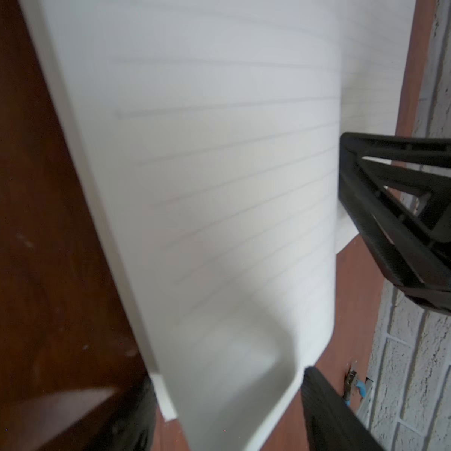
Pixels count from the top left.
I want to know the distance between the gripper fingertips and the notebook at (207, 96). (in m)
0.088 m
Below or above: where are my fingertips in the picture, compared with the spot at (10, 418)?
above
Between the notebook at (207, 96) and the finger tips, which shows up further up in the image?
the notebook at (207, 96)
